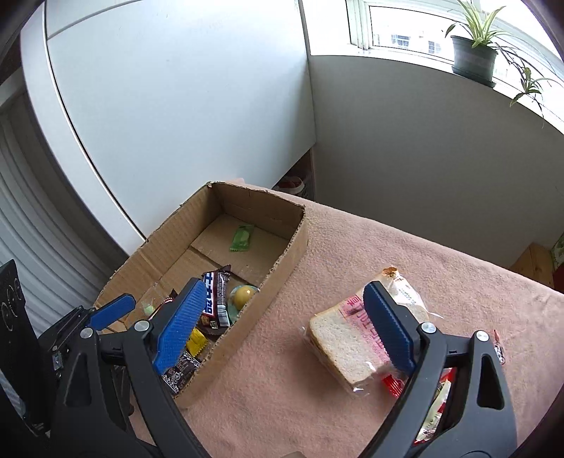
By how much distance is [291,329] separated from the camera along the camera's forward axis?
0.687 ft

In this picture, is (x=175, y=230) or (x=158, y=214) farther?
(x=158, y=214)

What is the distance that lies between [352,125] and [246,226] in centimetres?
52.0

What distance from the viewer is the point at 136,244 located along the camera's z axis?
0.288m

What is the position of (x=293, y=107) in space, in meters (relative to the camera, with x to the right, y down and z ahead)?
(0.031, -0.329, 0.560)

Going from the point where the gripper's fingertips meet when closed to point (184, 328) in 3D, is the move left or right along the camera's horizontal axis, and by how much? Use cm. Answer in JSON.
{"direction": "left", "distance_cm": 4.5}

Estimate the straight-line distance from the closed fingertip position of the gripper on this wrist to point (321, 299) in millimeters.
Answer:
118

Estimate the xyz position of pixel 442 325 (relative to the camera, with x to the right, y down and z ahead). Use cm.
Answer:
(17.8, 11.5, 17.3)

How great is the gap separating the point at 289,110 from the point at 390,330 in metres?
0.589

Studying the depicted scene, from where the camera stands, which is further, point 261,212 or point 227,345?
point 261,212

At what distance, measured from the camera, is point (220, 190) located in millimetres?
312

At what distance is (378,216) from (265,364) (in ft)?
2.483

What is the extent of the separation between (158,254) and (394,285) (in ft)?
0.959

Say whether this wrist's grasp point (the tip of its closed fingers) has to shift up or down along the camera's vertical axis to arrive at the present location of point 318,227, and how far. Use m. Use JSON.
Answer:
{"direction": "up", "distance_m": 0.029}

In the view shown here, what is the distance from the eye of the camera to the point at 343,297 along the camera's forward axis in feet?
0.734

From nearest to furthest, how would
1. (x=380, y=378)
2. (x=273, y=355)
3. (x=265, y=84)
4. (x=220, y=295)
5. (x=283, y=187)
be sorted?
1. (x=380, y=378)
2. (x=273, y=355)
3. (x=220, y=295)
4. (x=265, y=84)
5. (x=283, y=187)

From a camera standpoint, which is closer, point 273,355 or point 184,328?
point 184,328

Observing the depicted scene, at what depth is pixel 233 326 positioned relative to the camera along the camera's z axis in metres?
0.160

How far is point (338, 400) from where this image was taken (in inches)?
5.87

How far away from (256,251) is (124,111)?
274 millimetres

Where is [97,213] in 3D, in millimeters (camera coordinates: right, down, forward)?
(-253, -12, 217)

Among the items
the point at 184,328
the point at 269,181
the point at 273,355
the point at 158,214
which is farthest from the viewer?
the point at 269,181

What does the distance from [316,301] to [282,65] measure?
0.539 meters

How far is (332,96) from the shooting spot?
0.584m

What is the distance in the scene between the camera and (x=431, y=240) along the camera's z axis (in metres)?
0.715

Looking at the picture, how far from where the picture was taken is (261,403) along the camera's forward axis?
15.6 cm

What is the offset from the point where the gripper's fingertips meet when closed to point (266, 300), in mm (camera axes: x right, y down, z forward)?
(-18, 44, 84)
